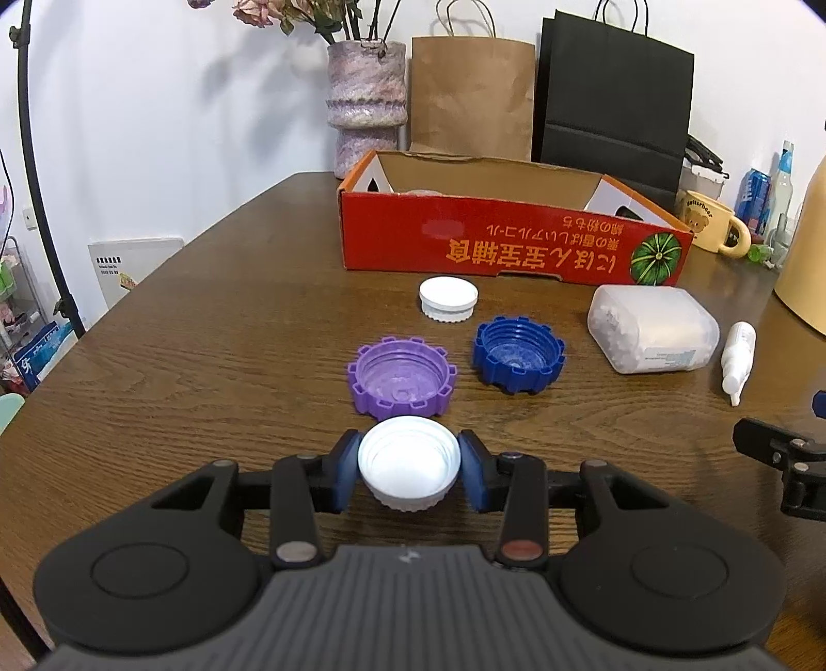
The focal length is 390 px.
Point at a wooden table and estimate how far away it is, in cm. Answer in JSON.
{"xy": [206, 335], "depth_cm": 24.3}
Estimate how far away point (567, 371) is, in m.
0.224
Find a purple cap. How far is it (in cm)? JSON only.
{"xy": [402, 376], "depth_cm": 19.4}
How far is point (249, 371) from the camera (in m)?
0.216
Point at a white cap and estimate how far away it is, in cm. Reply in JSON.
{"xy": [409, 465], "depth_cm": 13.4}
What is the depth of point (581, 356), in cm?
23.7
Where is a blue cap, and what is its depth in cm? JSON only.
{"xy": [519, 353], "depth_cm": 22.0}
